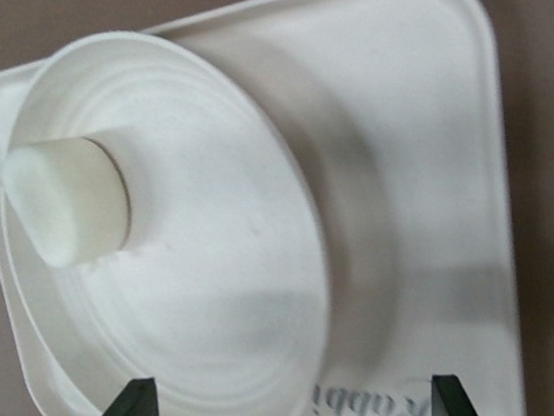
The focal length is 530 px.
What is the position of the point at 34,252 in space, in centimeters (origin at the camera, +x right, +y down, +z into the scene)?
(-14.1, 2.6, 32.1)

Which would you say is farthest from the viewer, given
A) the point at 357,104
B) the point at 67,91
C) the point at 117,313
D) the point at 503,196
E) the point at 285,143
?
the point at 117,313

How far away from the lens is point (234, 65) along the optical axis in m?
0.228

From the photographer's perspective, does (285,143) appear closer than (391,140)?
No

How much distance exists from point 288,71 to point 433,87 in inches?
2.41

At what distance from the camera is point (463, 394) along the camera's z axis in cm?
13.3

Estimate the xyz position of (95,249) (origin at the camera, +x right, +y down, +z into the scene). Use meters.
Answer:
(-0.091, 0.021, 0.276)

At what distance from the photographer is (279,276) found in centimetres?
23.9

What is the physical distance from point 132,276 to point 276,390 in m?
0.103

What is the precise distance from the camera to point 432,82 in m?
0.181

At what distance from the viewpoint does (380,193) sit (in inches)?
7.95

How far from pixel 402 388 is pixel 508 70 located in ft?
0.435

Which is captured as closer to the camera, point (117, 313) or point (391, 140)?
point (391, 140)

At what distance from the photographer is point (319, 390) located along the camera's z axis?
241mm

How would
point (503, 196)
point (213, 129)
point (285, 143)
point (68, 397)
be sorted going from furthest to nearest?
1. point (68, 397)
2. point (213, 129)
3. point (285, 143)
4. point (503, 196)

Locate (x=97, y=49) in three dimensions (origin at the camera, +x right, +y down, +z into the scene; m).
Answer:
(-0.084, -0.074, 0.254)

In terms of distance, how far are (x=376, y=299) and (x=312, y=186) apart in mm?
53

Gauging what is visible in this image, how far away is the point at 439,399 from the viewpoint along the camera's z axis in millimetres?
136

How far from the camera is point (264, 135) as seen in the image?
0.226 metres

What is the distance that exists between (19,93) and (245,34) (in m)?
0.165

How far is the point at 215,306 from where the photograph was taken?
0.875 feet

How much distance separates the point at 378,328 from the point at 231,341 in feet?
0.272

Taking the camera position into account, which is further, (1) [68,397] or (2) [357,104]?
(1) [68,397]
